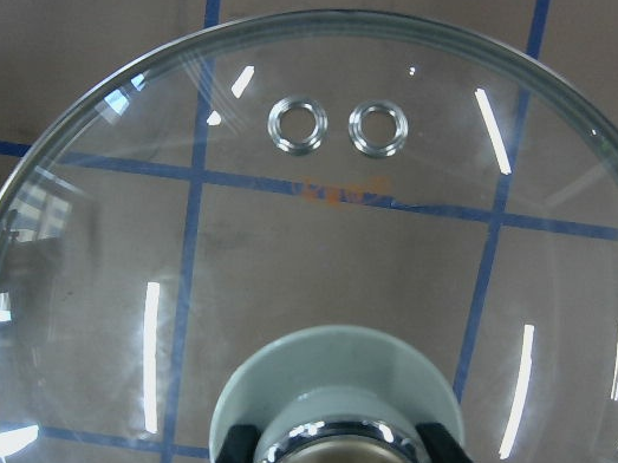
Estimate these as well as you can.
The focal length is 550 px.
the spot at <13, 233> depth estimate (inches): 6
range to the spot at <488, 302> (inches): 17
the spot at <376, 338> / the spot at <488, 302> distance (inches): 12
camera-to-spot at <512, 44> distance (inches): 16
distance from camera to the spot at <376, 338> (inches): 5
